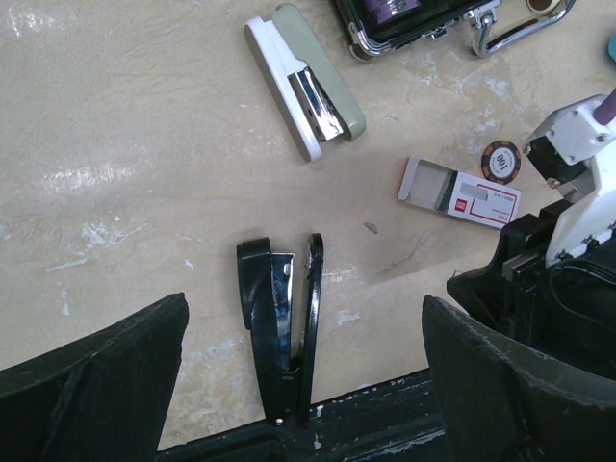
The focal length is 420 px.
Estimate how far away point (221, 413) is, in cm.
33.4
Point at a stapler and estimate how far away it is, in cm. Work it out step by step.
Pixel: (321, 113)
Edge pixels: (273, 94), (332, 65)
Apparent span = √((332 − 273)² + (94 − 65)²) = 66 px
Actual span ≈ 4.6 cm
Distance from the camera = focal length × actual span / apparent span = 420 × 4.6 / 66 = 29.3 cm
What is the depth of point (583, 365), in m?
0.20
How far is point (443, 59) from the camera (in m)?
0.34
